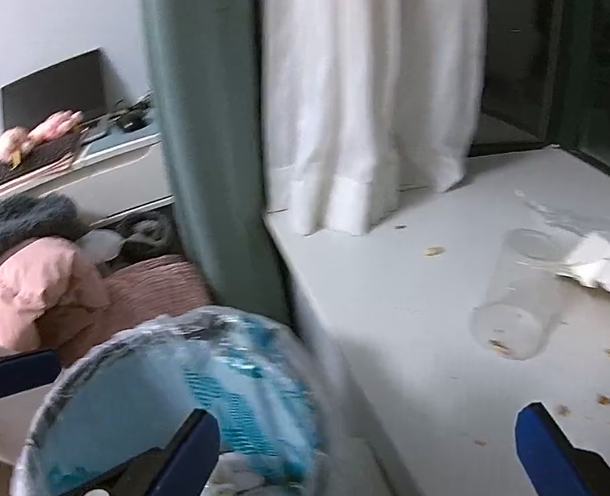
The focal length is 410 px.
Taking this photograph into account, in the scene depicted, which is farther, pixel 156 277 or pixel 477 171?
pixel 477 171

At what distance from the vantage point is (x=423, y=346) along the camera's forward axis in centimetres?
42.3

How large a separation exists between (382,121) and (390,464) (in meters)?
0.439

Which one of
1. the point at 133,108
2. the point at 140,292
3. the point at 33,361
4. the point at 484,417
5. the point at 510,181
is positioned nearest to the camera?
the point at 33,361

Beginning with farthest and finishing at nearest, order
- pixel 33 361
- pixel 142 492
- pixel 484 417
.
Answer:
pixel 484 417
pixel 33 361
pixel 142 492

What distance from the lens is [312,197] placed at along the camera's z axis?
617 millimetres

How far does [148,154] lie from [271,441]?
0.574 metres

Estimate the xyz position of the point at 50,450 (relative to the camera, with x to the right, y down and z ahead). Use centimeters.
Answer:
(-21.3, 14.9, 25.5)

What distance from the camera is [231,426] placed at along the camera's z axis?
36.4 cm

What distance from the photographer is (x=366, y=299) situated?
0.499 metres

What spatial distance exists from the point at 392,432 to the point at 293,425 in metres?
0.092

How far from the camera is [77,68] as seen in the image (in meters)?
0.916

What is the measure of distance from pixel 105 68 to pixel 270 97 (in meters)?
0.685

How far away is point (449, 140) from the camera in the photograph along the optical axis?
2.158ft

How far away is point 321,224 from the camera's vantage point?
644 mm

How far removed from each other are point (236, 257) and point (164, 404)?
35.6 cm

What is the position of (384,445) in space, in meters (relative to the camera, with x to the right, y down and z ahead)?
(0.072, 0.184, 0.349)

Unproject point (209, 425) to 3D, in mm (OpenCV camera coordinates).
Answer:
(-28, 48, 105)

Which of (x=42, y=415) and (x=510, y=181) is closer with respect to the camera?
(x=42, y=415)

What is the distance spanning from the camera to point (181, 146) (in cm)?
55.6

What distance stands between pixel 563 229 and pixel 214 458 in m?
0.671

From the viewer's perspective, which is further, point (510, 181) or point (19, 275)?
point (510, 181)

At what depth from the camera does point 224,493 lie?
0.320 m
